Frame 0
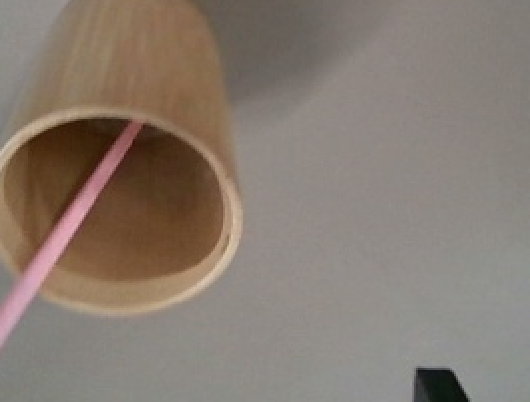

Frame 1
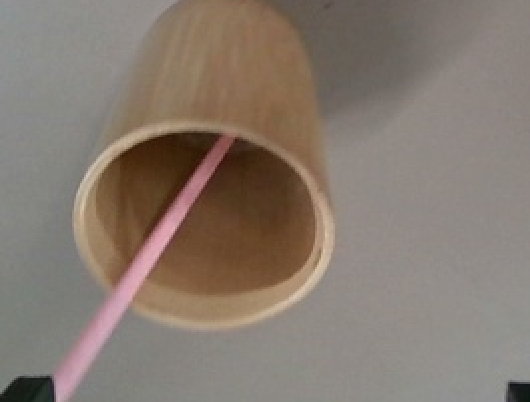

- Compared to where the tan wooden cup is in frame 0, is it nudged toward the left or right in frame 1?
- Right.
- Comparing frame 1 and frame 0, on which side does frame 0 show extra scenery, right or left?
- Right.
